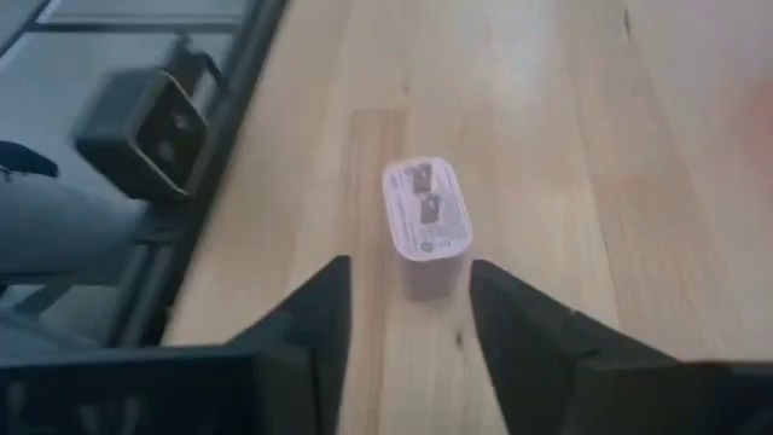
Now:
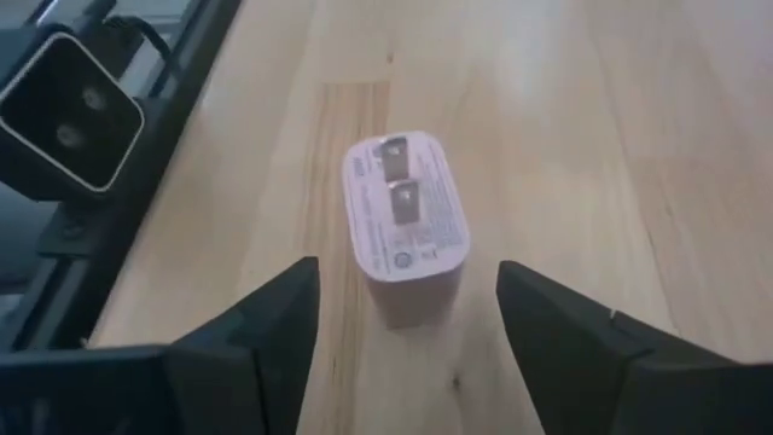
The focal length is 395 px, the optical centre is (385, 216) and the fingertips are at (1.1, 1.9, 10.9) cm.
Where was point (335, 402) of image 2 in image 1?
[370, 360]
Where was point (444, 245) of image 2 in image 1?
[455, 238]
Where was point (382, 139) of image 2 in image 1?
[410, 163]
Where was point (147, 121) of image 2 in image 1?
[210, 135]
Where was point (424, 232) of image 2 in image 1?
[441, 229]
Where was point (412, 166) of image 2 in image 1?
[433, 183]
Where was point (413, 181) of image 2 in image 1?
[436, 195]
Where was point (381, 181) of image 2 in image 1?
[410, 192]
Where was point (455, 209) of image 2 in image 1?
[463, 214]
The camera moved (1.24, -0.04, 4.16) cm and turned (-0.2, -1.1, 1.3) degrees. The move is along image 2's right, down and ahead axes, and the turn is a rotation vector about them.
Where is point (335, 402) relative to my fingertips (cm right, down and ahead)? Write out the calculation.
Same point in image 1: (370, 360)
Lens distortion: small
Corrected for the turn = (370, 360) rotated by (0.2, 1.1, -1.3) degrees = (381, 359)
Shift in x = 381 - 335 = 46 px
Pixels from centre = 381 - 385 = -4 px
Depth = (focal length × move right - pixels from centre × move ahead) / shift = (395 × 1.24 - (-4) × 4.16) / 46 = (489.8 - (-16.64)) / 46 = 506.44 / 46 = 11.0 cm
Right of the camera = (x - centre x) × depth / focal length = (335 - 385) × 11.0 / 395 = -1.4 cm
Down from the camera = (y - centre y) × depth / focal length = (402 - 216) × 11.0 / 395 = 5.2 cm
From the fingertips = (right, down, depth) - fingertips = (-1.4, 5.2, 11.0) - (1.1, 1.9, 10.9) = (-2.5, 3.3, 0.1) cm
If I closed now, would that point be between the fingertips? no
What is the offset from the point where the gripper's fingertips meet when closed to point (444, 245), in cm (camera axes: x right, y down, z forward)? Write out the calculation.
Same point in image 1: (455, 238)
Lens distortion: small
Corrected for the turn = (455, 238) rotated by (0.2, 1.1, -1.3) degrees = (463, 235)
Shift in x = 463 - 444 = 19 px
Pixels from centre = 463 - 385 = 78 px
Depth = (focal length × move right - pixels from centre × move ahead) / shift = (395 × 1.24 - 78 × 4.16) / 19 = (489.8 - 324.48) / 19 = 165.32 / 19 = 8.7 cm
Right of the camera = (x - centre x) × depth / focal length = (444 - 385) × 8.7 / 395 = 1.3 cm
Down from the camera = (y - centre y) × depth / focal length = (245 - 216) × 8.7 / 395 = 0.6 cm
From the fingertips = (right, down, depth) - fingertips = (1.3, 0.6, 8.7) - (1.1, 1.9, 10.9) = (0.2, -1.3, -2.2) cm
If I closed now, would that point be between the fingertips? no
